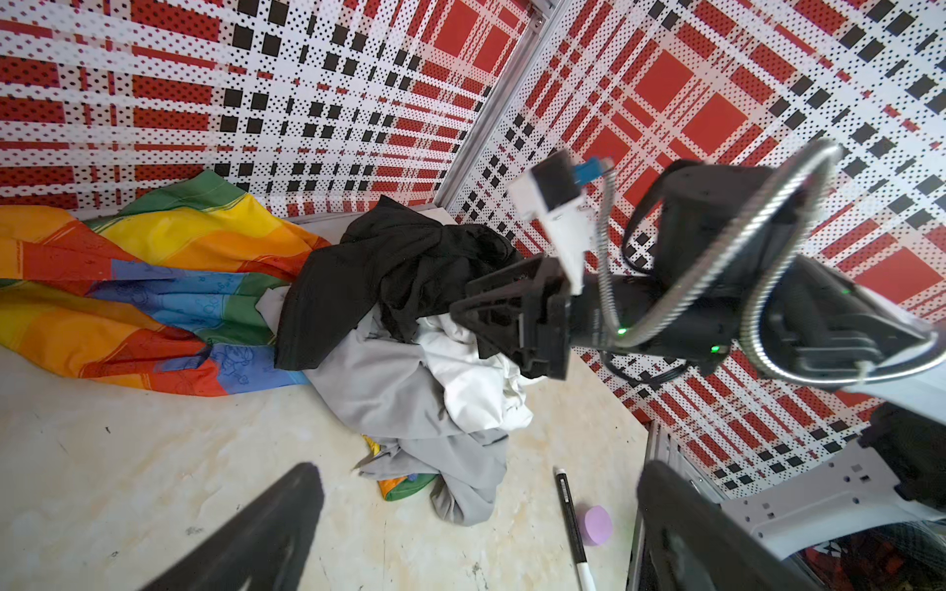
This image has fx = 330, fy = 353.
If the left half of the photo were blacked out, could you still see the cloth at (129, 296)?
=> no
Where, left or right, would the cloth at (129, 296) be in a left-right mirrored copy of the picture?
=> right
